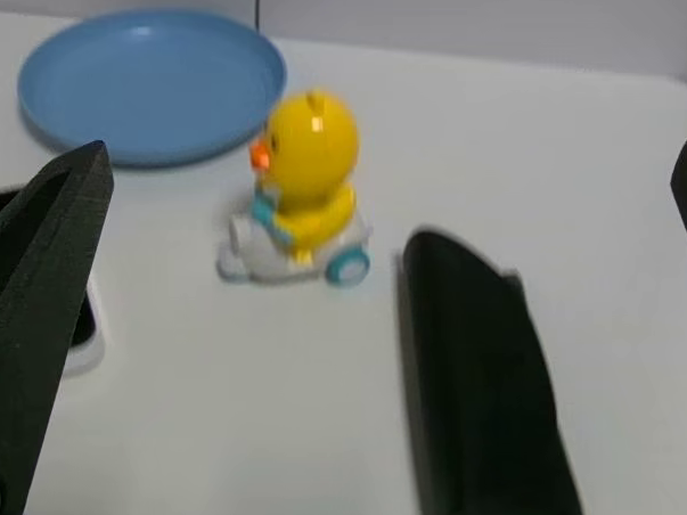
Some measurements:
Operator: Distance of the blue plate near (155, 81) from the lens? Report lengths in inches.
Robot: 23.3 inches
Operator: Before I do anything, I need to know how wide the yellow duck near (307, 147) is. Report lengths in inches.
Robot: 1.9 inches
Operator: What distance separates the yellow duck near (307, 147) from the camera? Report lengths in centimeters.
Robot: 37.5 centimeters
